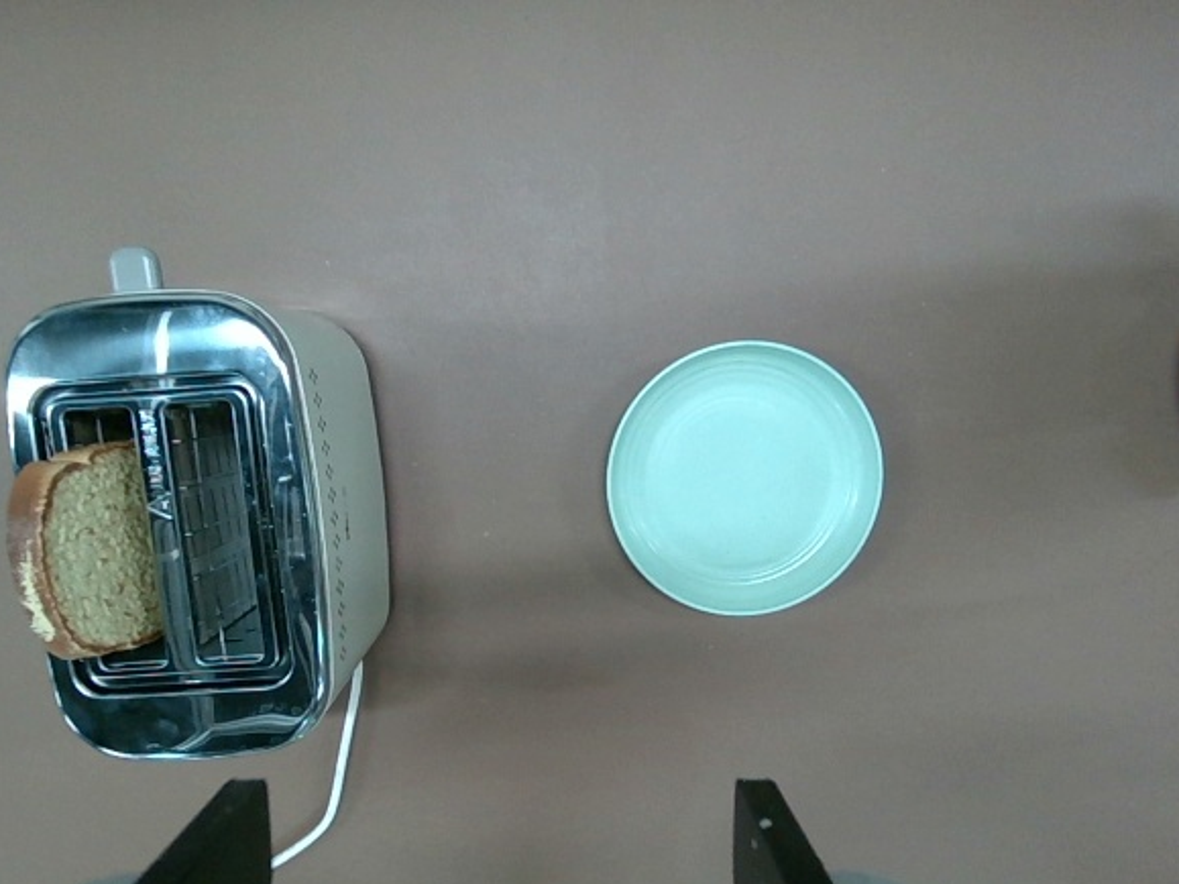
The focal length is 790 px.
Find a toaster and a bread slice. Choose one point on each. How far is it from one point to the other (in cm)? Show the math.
Toaster: at (237, 396), depth ≈ 39.8 cm
Bread slice: at (80, 520), depth ≈ 38.4 cm
Difference in the image plane ≈ 9.5 cm
Depth difference = 39.8 - 38.4 = 1.4 cm
Total distance = √(difference in the image plane² + depth difference²) = √(9.5² + 1.4²) = 9.6 cm
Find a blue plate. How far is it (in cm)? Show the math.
Location: (744, 469)
Opposite edges: (607, 477), (882, 477)
Apparent size = 882 - 607 = 275 px
Real size ≈ 19.9 cm
Distance from the camera = focal length · real size / apparent size = 790 · 19.9 / 275 = 57.2 cm
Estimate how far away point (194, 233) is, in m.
0.562
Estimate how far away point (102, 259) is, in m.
0.565
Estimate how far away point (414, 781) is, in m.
0.625
